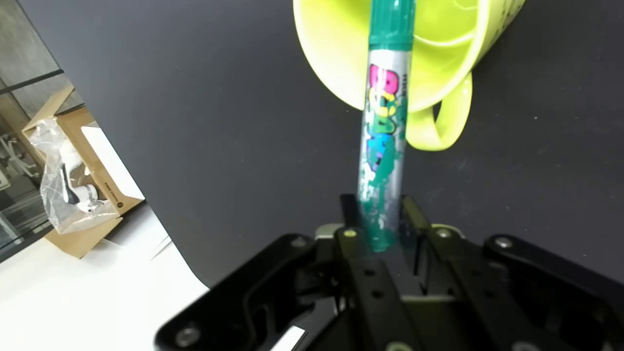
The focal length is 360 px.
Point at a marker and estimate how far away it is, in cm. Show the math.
Pixel: (382, 127)
Endpoints: (363, 123), (405, 126)
Span in the image = √((405 - 363)² + (126 - 123)²) = 42 px
Actual span ≈ 1.8 cm
Distance from the camera = focal length · actual span / span in the image = 360 · 1.8 / 42 = 15.4 cm
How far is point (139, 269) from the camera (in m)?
1.81
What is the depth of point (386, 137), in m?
0.15
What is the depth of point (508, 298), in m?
0.09
